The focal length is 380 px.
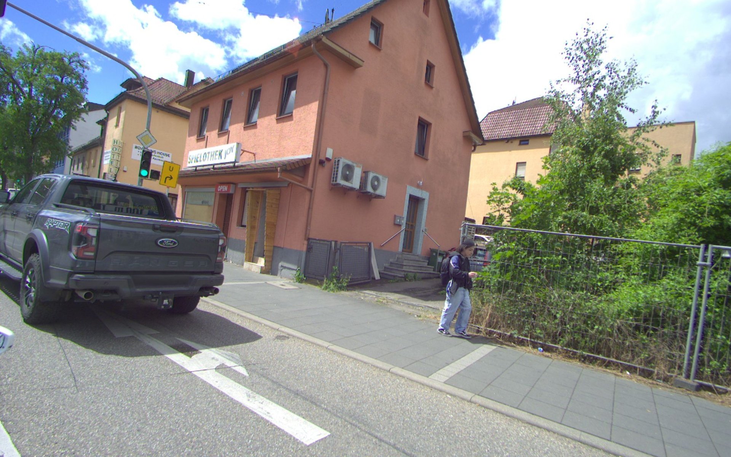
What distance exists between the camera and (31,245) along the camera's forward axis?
16.0 feet

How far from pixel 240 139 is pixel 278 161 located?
10.3ft

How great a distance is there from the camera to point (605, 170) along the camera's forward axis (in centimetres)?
779

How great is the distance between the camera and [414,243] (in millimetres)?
14697

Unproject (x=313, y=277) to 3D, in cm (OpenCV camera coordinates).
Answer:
(-155, 107, 1088)

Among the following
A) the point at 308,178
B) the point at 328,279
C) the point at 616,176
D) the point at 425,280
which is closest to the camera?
the point at 616,176

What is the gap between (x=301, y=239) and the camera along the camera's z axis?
10.6 metres

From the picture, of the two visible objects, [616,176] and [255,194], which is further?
[255,194]

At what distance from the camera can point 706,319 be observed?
5184 millimetres

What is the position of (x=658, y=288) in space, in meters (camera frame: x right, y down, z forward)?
(4.71, 0.78, 6.09)

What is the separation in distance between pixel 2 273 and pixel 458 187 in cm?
1454

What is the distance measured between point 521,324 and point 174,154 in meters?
28.0

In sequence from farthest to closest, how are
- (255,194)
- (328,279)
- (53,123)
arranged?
(53,123) → (255,194) → (328,279)

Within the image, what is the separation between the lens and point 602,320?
608 centimetres

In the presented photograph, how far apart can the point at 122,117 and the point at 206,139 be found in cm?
1464

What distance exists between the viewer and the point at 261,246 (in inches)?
483

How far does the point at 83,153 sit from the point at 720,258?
43208 millimetres

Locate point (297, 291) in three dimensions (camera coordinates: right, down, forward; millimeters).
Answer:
(-1660, 1203, 8953)

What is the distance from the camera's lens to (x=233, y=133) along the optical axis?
46.6 ft

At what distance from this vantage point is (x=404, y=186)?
13.6 meters

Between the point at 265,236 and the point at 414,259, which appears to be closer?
the point at 265,236

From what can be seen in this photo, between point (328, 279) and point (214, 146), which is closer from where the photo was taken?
point (328, 279)

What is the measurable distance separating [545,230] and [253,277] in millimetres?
7337
